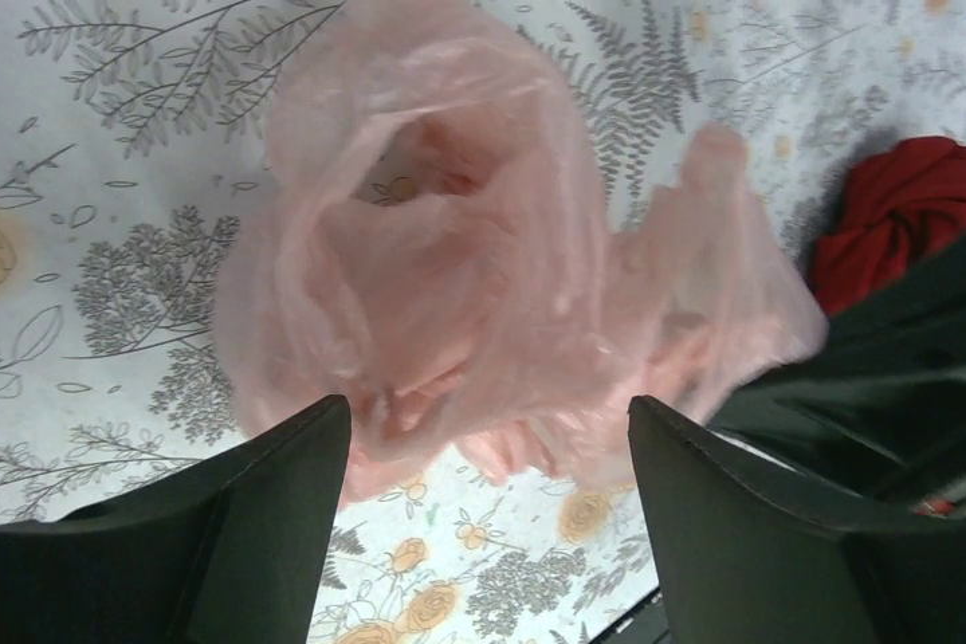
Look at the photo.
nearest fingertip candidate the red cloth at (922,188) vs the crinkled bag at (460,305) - The crinkled bag.
